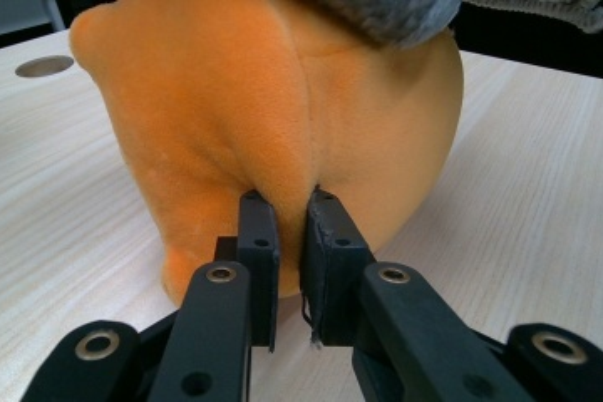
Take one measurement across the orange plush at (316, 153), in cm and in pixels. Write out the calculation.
Physical size ≈ 11.9 cm
Opposite edges: (123, 153), (448, 153)
Apparent size = 448 - 123 = 325 px
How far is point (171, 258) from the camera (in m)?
0.113
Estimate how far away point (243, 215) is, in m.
0.086
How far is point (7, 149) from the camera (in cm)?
22.6
